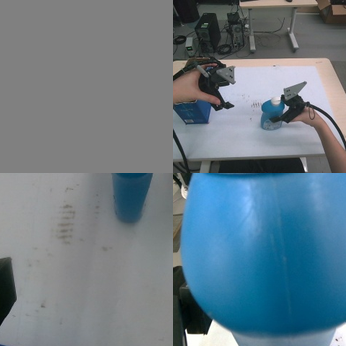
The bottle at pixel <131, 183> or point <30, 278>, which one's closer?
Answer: bottle at pixel <131, 183>
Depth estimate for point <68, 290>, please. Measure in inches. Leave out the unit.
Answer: 13
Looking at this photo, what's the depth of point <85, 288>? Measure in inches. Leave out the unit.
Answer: 13
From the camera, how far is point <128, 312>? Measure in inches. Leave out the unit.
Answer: 12
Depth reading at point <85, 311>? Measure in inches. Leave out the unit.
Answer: 12
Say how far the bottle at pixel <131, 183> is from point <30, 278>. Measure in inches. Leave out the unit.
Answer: 9
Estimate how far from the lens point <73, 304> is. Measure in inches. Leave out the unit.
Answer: 13
